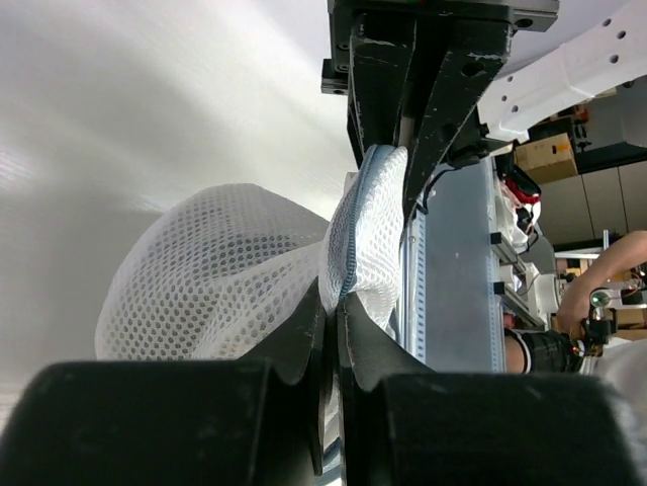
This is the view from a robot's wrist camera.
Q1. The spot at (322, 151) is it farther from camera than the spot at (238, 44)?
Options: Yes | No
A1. Yes

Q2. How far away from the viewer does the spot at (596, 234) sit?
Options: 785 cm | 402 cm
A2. 402 cm

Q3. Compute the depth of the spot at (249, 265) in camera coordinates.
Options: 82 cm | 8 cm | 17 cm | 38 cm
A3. 17 cm

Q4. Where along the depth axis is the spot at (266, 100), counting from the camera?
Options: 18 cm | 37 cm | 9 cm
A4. 37 cm

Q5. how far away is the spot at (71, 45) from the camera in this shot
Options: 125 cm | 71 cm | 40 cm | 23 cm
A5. 23 cm

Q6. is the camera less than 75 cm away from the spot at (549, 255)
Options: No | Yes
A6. No

